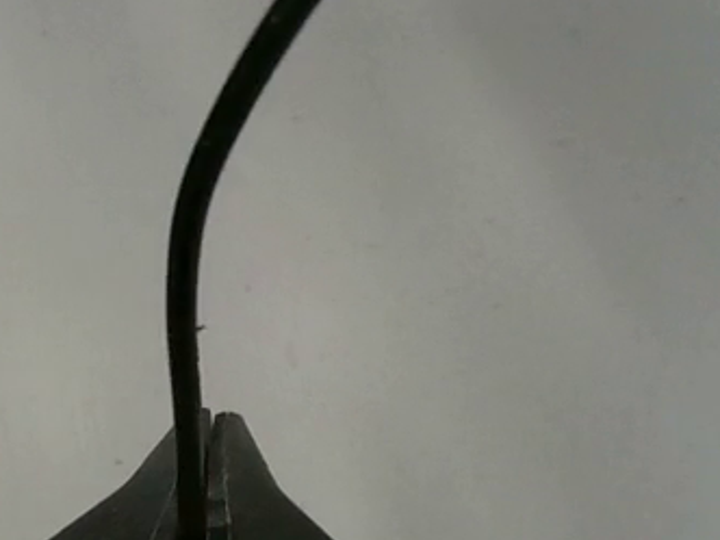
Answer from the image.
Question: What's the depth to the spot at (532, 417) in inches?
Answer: 12.4 inches

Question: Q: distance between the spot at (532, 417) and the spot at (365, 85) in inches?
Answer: 7.1 inches

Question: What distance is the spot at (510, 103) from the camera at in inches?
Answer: 15.8 inches

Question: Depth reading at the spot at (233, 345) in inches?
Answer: 13.1 inches

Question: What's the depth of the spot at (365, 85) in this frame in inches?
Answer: 16.1 inches

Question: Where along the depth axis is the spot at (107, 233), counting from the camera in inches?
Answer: 14.4 inches

